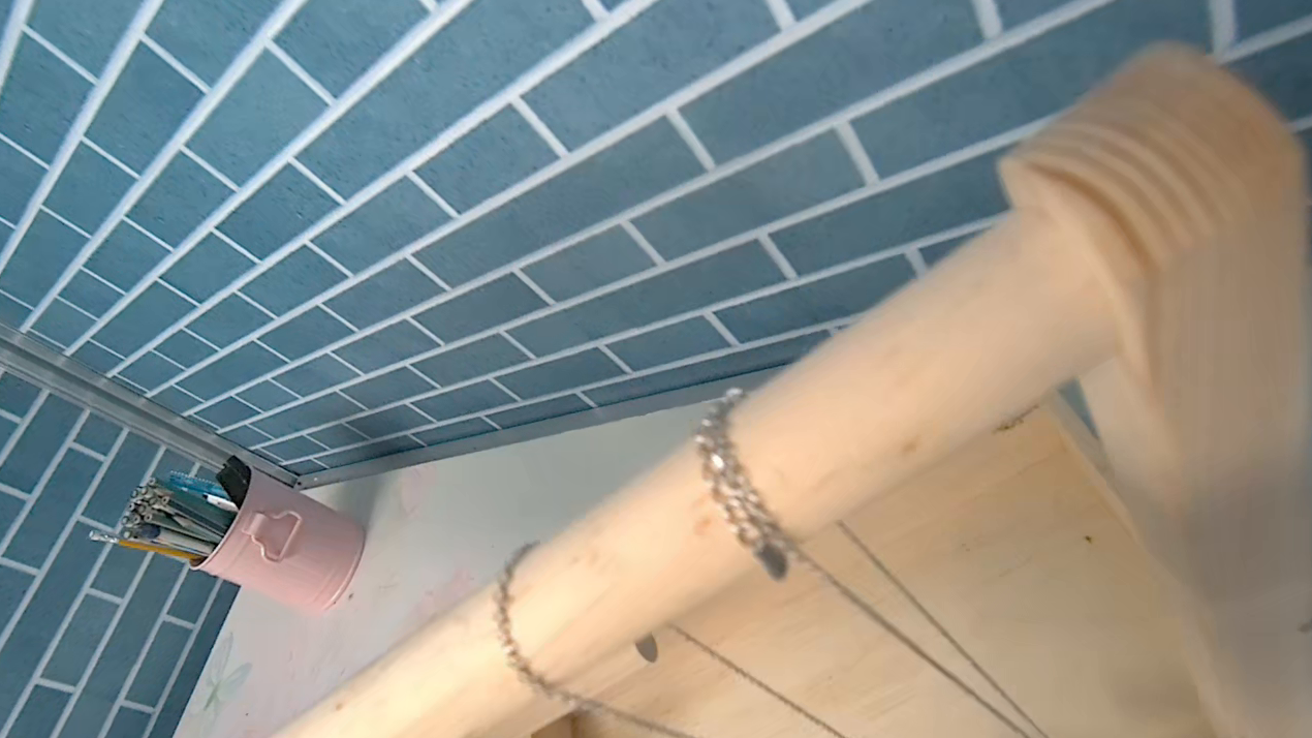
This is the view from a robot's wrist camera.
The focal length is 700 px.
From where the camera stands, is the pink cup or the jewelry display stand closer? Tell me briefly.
Should be the jewelry display stand.

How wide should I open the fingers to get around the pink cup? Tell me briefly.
Close to 11.3 centimeters.

